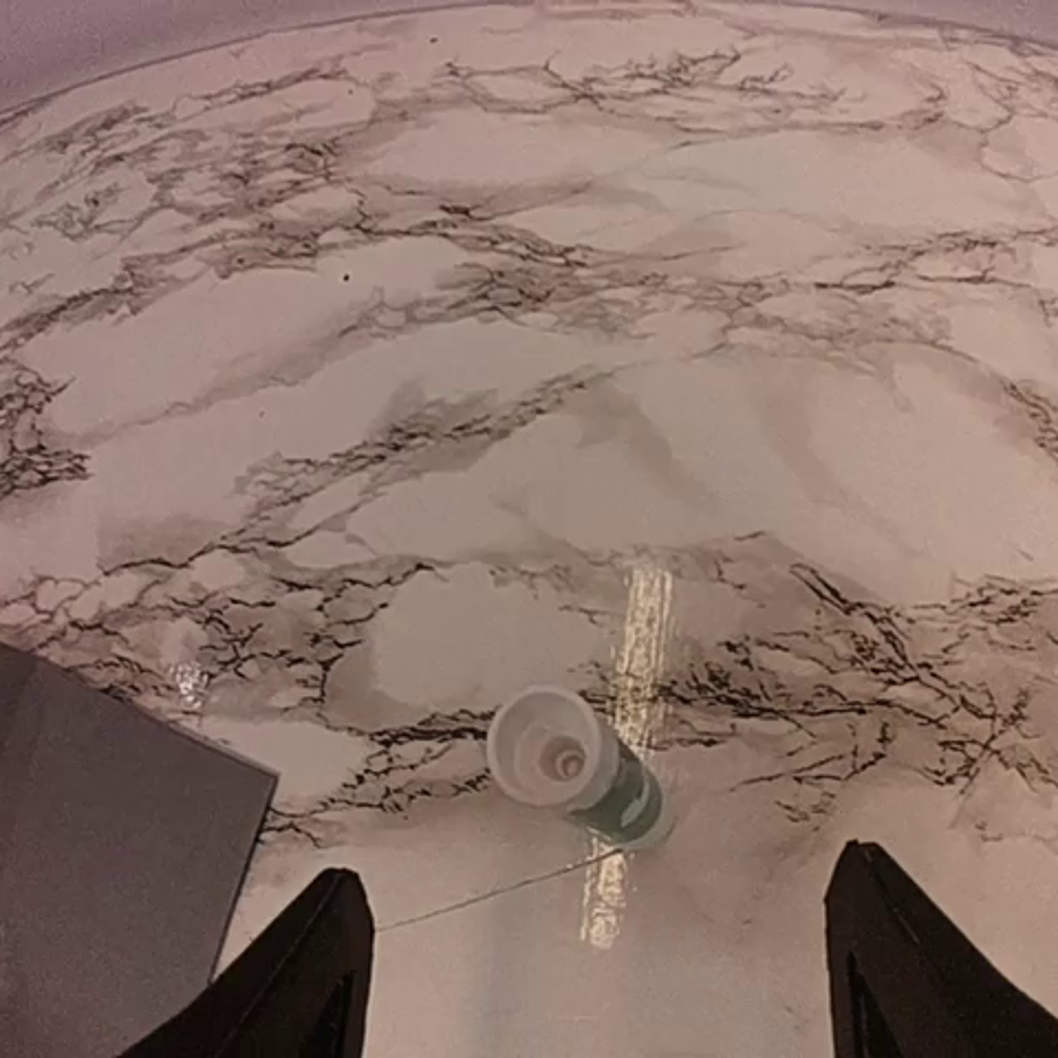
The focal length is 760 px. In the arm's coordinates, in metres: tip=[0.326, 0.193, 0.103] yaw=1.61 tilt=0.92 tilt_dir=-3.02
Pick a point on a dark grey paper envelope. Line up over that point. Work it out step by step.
Dark grey paper envelope: at (71, 838)
Where the gripper would land: (618, 891)
Error right in the image ≈ -0.170 m
Error up in the image ≈ 0.002 m
Image right, in the arm's axes = (cos(yaw), sin(yaw)) = (cos(1.61), sin(1.61)) = (-0.039, 0.999)
Image up, in the arm's axes = (-sin(yaw), cos(yaw)) = (-0.999, -0.039)
Move = error right * image right + error up * image up = -0.170 * (-0.039, 0.999) + 0.002 * (-0.999, -0.039) = (0.005, -0.170) m
Target = tip + move = (0.326, 0.193) + (0.005, -0.170) = (0.331, 0.023) m
Distance to move = sqrt(0.005^2 + (-0.170)^2) = 0.170 m
Lined up already (within 0.02 m)? 0.170 >= 0.02, so no
